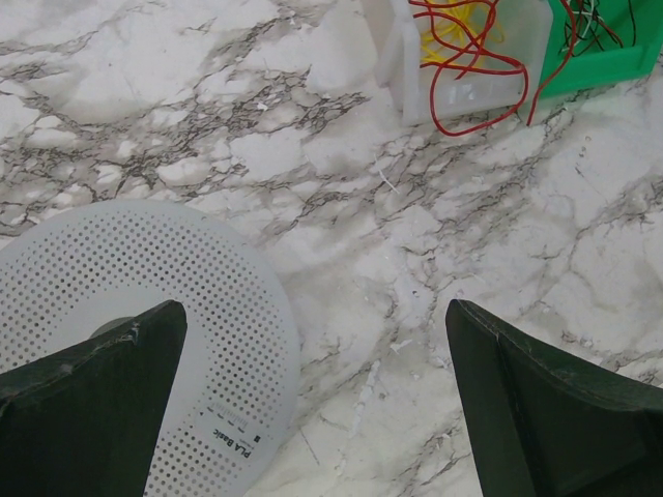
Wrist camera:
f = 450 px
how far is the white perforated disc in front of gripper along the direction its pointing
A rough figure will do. 4 inches
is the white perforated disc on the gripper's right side Nope
